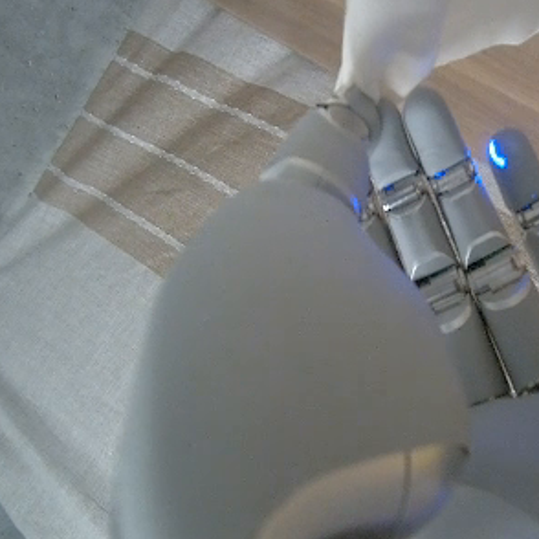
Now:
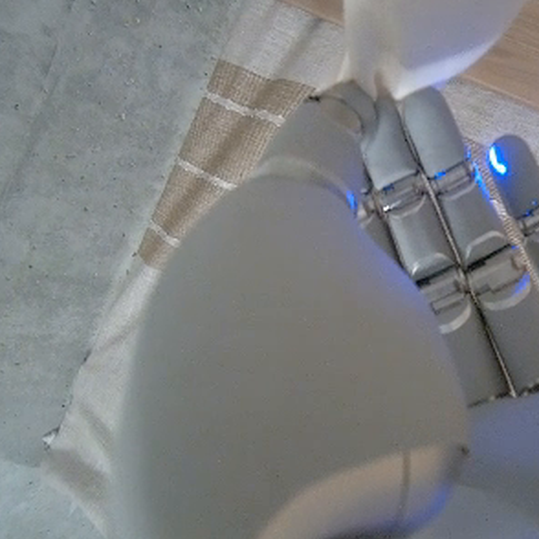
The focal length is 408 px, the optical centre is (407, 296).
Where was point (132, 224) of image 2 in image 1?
[31, 165]
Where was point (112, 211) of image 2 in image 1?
[10, 149]
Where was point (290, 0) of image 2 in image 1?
out of view
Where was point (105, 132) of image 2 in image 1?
[10, 74]
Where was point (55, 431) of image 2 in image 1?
out of view
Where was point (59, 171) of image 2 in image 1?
out of view
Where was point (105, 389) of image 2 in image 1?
out of view
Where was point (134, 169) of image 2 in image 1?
[37, 114]
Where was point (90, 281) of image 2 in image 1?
out of view
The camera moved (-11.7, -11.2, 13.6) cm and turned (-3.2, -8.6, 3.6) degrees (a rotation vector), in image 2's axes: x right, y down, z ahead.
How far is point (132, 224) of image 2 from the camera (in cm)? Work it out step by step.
Same point in image 1: (31, 165)
Lens distortion: small, but non-square pixels can throw off triangulation
Depth by eye ≈ 69.4 cm
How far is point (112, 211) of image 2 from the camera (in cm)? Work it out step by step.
Same point in image 1: (10, 149)
Lens distortion: small, but non-square pixels can throw off triangulation
Depth by eye ≈ 66.2 cm
